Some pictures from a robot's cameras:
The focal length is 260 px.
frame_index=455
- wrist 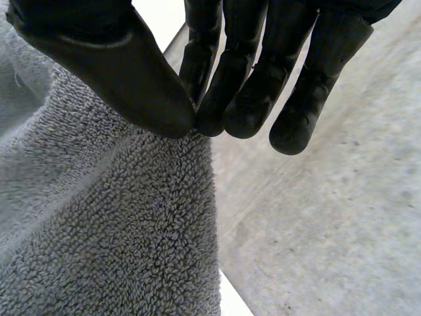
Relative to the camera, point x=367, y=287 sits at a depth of 480 mm.
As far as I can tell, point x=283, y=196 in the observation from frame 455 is 591 mm from the camera.
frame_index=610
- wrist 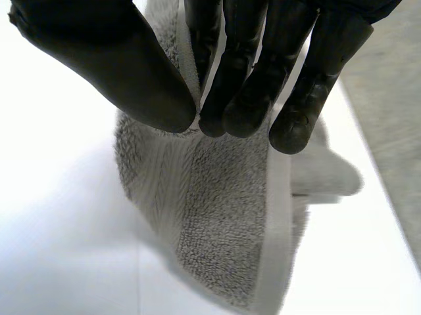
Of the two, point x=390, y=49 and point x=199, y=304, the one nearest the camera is point x=199, y=304.
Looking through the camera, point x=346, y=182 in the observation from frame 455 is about 530 mm away.
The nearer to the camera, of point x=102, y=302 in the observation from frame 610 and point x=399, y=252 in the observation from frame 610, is point x=102, y=302 in the observation from frame 610.
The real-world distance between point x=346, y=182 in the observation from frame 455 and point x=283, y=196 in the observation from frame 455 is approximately 133 mm.
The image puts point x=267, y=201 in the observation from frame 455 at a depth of 609 mm.
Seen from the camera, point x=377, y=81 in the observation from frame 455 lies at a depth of 533 mm.
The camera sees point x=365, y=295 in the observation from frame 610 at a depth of 392 mm.
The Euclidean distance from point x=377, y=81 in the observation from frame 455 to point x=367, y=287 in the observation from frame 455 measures 408 mm.
